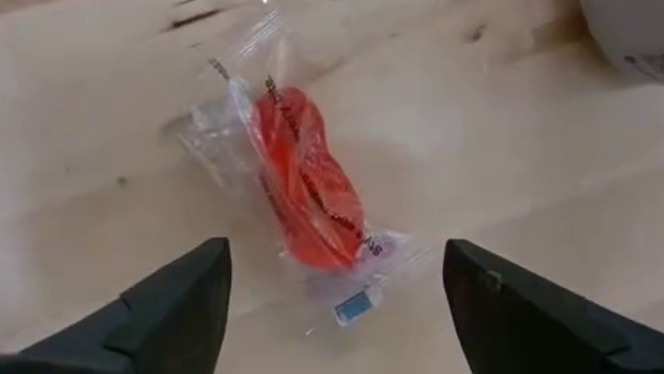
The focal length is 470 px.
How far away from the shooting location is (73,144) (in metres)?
0.107

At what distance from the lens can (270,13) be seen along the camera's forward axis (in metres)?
0.113

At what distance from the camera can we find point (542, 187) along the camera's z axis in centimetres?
14.3

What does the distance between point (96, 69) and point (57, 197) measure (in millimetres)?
32

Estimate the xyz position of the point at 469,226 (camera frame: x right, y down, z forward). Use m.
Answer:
(0.039, 0.011, 0.139)

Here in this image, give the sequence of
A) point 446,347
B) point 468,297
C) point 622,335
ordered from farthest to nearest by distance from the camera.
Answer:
point 446,347
point 468,297
point 622,335

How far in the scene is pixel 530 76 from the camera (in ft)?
0.442

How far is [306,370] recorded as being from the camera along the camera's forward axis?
0.135 metres

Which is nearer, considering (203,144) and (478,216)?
(203,144)

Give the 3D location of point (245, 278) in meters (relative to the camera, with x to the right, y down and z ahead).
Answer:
(-0.023, 0.024, 0.125)

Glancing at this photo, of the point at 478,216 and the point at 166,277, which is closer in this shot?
the point at 166,277

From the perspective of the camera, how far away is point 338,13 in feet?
0.385

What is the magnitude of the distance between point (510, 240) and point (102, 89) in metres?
0.119

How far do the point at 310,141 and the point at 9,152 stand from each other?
71 mm

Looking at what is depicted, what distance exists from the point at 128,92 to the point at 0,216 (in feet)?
0.139

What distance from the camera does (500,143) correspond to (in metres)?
0.136

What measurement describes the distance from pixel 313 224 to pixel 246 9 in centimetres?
5.5

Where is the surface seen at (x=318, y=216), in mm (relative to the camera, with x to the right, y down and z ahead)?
(-4, 7, 117)

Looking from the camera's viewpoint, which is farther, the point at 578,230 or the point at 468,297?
the point at 578,230

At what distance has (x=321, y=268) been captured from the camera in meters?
0.130

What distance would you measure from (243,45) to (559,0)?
3.44 inches

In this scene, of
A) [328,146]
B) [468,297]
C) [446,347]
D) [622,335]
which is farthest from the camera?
[446,347]

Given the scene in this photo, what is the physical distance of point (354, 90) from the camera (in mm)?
123
